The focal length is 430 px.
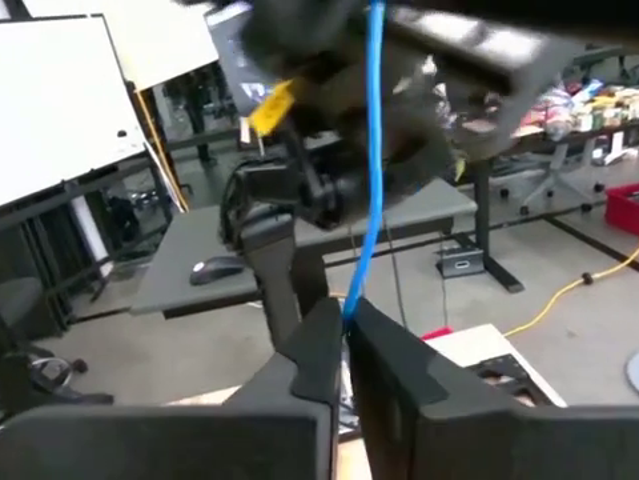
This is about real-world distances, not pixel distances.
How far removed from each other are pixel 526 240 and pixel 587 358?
1104mm

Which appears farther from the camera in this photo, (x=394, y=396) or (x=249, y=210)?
(x=249, y=210)

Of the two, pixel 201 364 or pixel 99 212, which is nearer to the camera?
pixel 201 364

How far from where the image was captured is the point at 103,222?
10.150ft

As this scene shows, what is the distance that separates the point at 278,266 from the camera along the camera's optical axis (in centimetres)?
54.4

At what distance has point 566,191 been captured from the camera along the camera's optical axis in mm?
3212

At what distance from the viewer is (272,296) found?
55.6 centimetres

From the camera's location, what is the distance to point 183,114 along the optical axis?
3381mm

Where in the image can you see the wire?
(376, 186)

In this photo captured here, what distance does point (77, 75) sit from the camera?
2.540m

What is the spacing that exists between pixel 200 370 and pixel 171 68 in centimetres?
212.2

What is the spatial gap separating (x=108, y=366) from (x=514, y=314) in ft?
6.941

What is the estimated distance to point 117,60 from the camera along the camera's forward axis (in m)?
2.765

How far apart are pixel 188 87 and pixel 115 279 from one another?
1.588 metres

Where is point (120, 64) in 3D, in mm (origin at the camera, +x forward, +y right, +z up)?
(2851, -1352, 1188)

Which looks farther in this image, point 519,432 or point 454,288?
point 454,288

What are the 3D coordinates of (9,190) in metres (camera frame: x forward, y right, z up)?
(2.285, -1.706, 0.275)

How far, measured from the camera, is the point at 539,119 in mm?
2100
